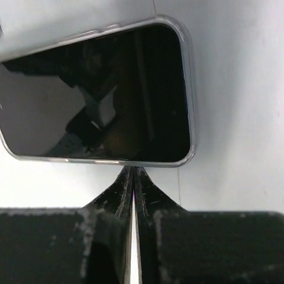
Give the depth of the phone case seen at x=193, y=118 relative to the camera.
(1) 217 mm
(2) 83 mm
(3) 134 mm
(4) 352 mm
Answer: (3)
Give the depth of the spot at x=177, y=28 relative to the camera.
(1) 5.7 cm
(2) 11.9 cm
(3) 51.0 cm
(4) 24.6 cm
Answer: (2)
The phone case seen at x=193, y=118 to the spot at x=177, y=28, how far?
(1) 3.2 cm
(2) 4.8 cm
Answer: (2)
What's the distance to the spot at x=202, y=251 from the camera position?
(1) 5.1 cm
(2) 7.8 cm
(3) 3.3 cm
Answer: (3)
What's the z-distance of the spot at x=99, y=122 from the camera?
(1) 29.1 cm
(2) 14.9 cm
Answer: (2)
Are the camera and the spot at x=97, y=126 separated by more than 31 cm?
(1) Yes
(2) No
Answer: (2)
